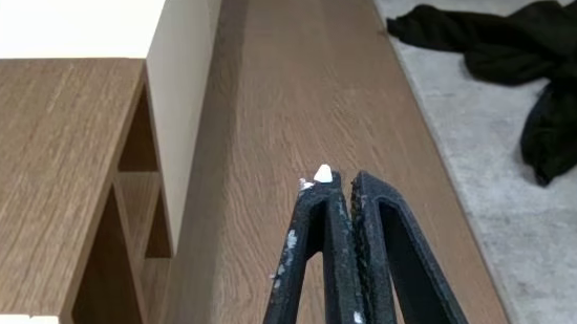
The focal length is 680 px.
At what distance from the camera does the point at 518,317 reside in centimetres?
96.3

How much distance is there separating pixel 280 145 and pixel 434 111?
33.3 centimetres

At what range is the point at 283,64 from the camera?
5.187ft

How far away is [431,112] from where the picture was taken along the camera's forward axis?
4.619 feet

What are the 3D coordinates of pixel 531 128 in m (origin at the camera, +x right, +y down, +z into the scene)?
(0.458, -0.062, 1.324)

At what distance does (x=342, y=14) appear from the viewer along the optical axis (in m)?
1.800

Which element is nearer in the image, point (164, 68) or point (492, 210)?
point (164, 68)

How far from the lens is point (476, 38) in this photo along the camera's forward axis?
1.576m

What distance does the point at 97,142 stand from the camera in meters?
0.604

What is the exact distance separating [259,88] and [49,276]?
1.054 meters

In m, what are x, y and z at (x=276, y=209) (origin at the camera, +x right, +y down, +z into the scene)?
(-0.025, 0.081, 1.167)

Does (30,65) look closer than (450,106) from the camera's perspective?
Yes

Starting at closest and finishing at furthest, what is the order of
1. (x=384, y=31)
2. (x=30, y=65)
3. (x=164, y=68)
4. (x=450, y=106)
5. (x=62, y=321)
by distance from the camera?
(x=62, y=321)
(x=30, y=65)
(x=164, y=68)
(x=450, y=106)
(x=384, y=31)

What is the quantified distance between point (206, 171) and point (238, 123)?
17.0 centimetres

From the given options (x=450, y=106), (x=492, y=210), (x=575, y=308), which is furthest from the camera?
(x=450, y=106)

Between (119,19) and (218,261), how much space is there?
0.418m

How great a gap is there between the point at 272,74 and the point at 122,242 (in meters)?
0.948

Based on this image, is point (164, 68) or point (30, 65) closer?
point (30, 65)

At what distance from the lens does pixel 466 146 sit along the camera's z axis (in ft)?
4.311

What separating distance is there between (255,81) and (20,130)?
0.931 metres

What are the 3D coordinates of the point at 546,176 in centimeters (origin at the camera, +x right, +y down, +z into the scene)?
(44.8, 2.7, 121.1)

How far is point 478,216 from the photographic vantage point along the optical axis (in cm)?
114.6

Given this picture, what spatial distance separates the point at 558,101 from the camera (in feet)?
4.474
